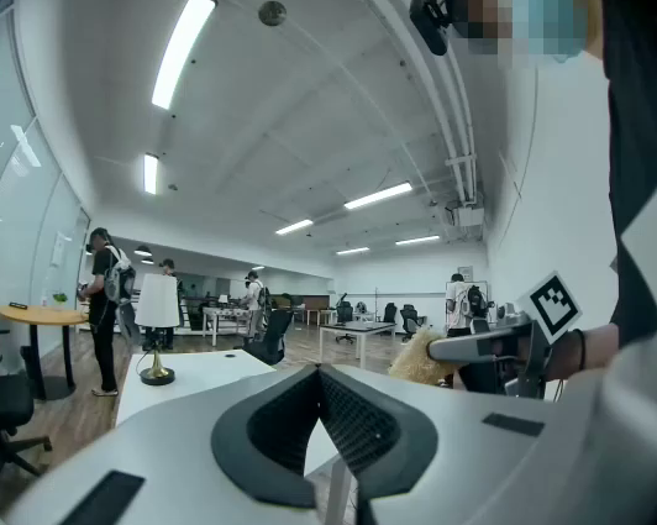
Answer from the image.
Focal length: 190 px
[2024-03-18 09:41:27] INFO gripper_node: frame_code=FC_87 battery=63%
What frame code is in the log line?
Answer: FC_87
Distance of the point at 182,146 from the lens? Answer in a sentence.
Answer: The depth of the point at 182,146 is 2.61 m.
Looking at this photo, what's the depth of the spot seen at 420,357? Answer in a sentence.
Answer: The distance between the lens and the spot seen at 420,357 is 0.21 m.
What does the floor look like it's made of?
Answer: Wood or wood-look planks
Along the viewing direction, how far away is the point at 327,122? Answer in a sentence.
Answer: Relative to the camera, the point at 327,122 sits at a depth of 2.58 m.
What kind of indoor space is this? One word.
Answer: Office
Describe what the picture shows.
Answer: A wide-angle gripper camera view of a bright open room with white desks, a table lamp, office chairs and several people standing around, some with backpacks, while an arm at the right is near another device with a square black-and-white marker.
